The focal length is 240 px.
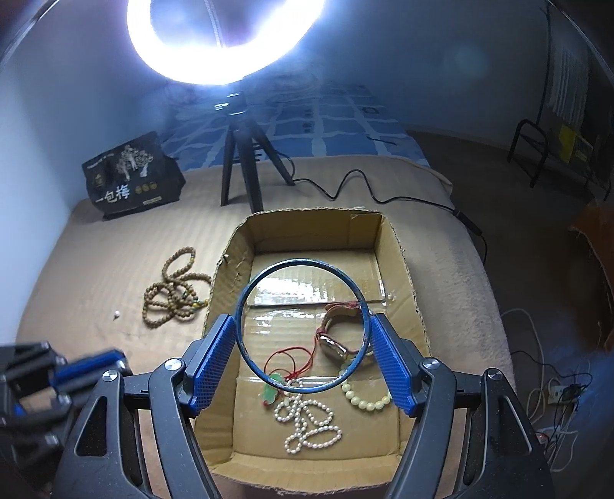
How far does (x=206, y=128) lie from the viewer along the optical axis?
0.732 metres

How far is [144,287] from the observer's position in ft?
0.946

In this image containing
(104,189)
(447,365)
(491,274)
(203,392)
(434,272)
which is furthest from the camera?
(491,274)

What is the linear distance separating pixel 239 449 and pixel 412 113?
177.0 centimetres

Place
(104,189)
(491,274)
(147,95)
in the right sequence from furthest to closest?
(147,95), (491,274), (104,189)

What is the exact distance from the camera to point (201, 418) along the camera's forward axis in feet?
0.444

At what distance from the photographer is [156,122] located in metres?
0.812

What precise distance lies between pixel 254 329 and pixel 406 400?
197 mm

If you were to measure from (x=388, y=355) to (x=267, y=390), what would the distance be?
148 millimetres

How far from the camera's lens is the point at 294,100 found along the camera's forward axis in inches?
33.54

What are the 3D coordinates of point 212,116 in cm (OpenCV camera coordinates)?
(-38.7, -59.1, 83.1)

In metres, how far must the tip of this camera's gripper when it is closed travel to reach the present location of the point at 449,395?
0.088

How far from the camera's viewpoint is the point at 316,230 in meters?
0.278

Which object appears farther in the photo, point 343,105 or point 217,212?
point 343,105

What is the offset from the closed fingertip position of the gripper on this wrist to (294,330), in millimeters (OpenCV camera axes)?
(-10, 41, 105)

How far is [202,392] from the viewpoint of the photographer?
0.069m

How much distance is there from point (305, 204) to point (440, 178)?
29.3 centimetres

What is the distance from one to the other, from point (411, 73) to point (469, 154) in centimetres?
64.2

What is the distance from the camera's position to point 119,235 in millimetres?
376

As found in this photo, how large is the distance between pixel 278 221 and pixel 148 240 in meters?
0.260

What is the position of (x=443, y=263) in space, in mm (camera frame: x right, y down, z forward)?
(188, 11, 276)

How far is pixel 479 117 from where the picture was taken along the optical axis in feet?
3.657

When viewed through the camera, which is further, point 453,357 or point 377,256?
point 377,256

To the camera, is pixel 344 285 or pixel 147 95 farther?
pixel 147 95

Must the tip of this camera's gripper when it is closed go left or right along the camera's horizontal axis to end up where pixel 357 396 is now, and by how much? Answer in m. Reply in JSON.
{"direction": "right", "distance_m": 0.049}

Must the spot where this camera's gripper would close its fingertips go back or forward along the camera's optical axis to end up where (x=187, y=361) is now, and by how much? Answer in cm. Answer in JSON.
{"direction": "back", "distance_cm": 5.4}

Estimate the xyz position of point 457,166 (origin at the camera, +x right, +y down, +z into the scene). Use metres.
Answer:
(0.875, -0.503, 1.055)
